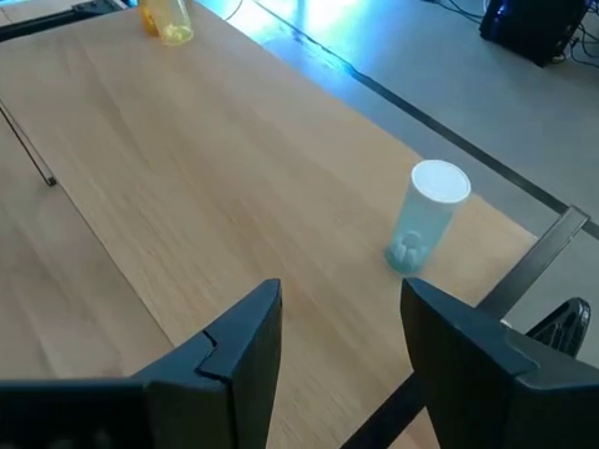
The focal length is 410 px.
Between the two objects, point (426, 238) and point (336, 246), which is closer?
point (426, 238)

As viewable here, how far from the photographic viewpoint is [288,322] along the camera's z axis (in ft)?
0.64

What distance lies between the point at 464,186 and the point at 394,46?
242.3 centimetres

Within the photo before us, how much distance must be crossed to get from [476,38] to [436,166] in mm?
2731

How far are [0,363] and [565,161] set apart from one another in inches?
83.18

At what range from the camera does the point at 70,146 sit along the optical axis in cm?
26.2

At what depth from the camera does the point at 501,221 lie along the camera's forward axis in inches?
9.52

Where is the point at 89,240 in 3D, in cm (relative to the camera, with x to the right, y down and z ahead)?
(-20.1, 1.5, 39.0)

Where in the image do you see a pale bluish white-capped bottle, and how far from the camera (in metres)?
(427, 217), 0.180 metres

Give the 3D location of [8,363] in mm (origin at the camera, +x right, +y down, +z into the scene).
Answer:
(-226, 108, 316)

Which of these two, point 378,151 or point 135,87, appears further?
point 135,87

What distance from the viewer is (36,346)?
32.6 cm

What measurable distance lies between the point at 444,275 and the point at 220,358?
7.00 inches

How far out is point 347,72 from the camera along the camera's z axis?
2131 mm

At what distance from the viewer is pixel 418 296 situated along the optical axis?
91 millimetres

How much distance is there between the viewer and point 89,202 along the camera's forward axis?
23.6 cm

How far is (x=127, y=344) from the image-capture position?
33.1 cm

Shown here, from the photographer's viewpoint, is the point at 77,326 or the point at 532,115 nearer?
the point at 77,326
